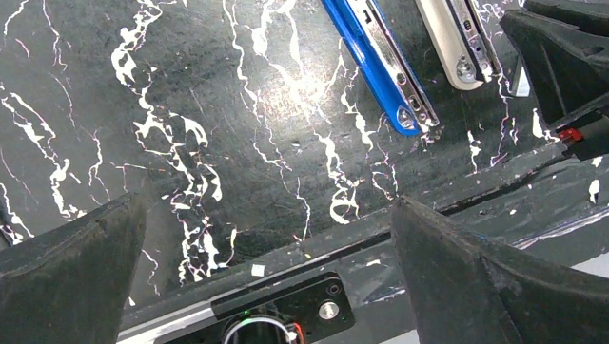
[request] Need the farther of pixel (473, 73) and pixel (41, 113) from the camera.
[reply] pixel (473, 73)
[request] Which of pixel (25, 172) and pixel (440, 192) is the camera farther from?
[reply] pixel (440, 192)
[request] How far does the camera sit from pixel (475, 51), in centimetres? Digits only.
[reply] 33.1
[request] Find the depth of pixel (230, 305). Use centimetres. Digits only.
[reply] 40.6
[request] Estimate the distance from the camera to pixel (232, 330). Use centimetres. Digits only.
[reply] 39.6
